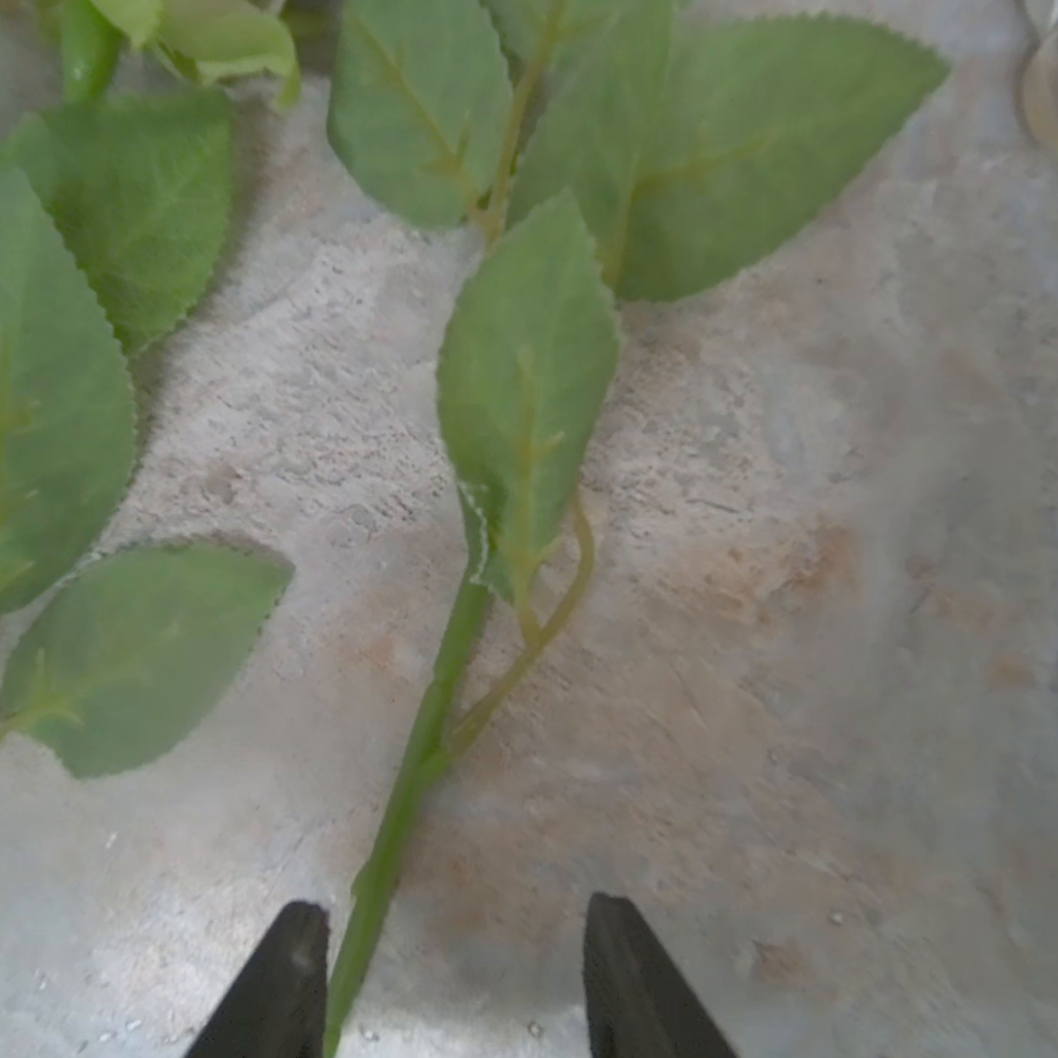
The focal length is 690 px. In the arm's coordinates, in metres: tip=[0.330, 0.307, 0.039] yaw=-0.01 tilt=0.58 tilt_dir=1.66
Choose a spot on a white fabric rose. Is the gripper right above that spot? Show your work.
White fabric rose: at (435, 697)
Where the gripper would land: (474, 848)
Error right in the image ~ -0.006 m
Error up in the image ~ 0.025 m
Image right, in the arm's axes = (cos(yaw), sin(yaw)) = (cos(-0.01), sin(-0.01)) = (1.000, -0.010)
Image up, in the arm's axes = (-sin(yaw), cos(yaw)) = (0.010, 1.000)
Move = error right * image right + error up * image up = -0.006 * (1.000, -0.010) + 0.025 * (0.010, 1.000) = (-0.006, 0.025) m
Goal = tip + move = (0.330, 0.307) + (-0.006, 0.025) = (0.324, 0.332) m
Length of the move = sqrt((-0.006)**2 + 0.025**2) = 0.026 m
Lined up (within 0.02 m)? 0.026 >= 0.02, so no
